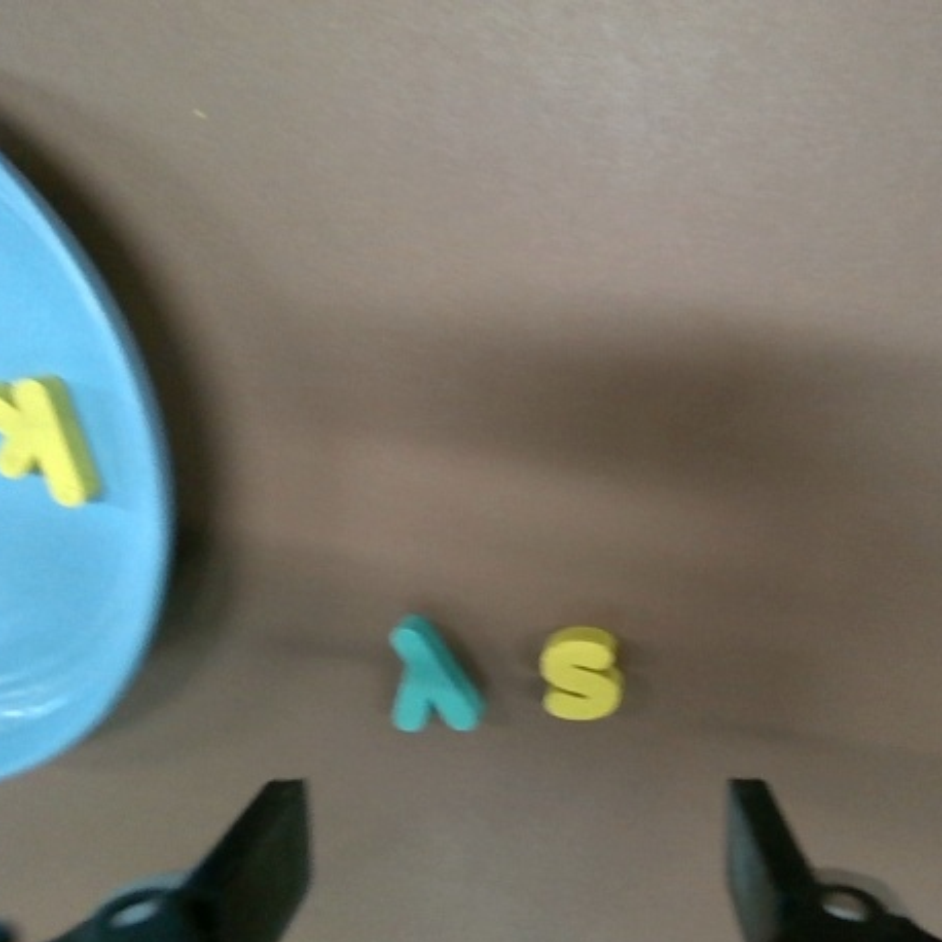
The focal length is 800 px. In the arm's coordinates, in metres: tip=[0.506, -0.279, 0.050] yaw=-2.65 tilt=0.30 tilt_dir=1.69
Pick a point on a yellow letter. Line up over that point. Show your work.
Yellow letter: at (576, 663)
Where the gripper would land: (550, 668)
Gap right in the picture ≈ 0.007 m
Gap up in the picture ≈ 0.002 m
Picture right, in the arm's axes = (cos(yaw), sin(yaw)) = (cos(-2.65), sin(-2.65)) = (-0.882, -0.472)
Picture up, in the arm's axes = (-sin(yaw), cos(yaw)) = (0.472, -0.882)
Move = gap right × picture right + gap up × picture up = 0.007 × (-0.882, -0.472) + 0.002 × (0.472, -0.882) = (-0.005, -0.005) m
New position = tip + move = (0.506, -0.279) + (-0.005, -0.005) = (0.501, -0.284) m
Length of the move = √((-0.005)² + (-0.005)²) = 0.007 m
Lined up already (within 0.02 m)? 0.007 < 0.02, so yes
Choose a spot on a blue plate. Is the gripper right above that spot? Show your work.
Blue plate: at (33, 597)
Where the gripper would land: (550, 668)
Gap right in the picture ≈ -0.145 m
Gap up in the picture ≈ 0.016 m
Picture right, in the arm's axes = (cos(yaw), sin(yaw)) = (cos(-2.65), sin(-2.65)) = (-0.882, -0.472)
Picture up, in the arm's axes = (-sin(yaw), cos(yaw)) = (0.472, -0.882)
Move = gap right × picture right + gap up × picture up = -0.145 × (-0.882, -0.472) + 0.016 × (0.472, -0.882) = (0.135, 0.054) m
New position = tip + move = (0.506, -0.279) + (0.135, 0.054) = (0.641, -0.225) m
Length of the move = √(0.135² + 0.054²) = 0.145 m
Lined up (within 0.02 m)? 0.145 ≥ 0.02, so no
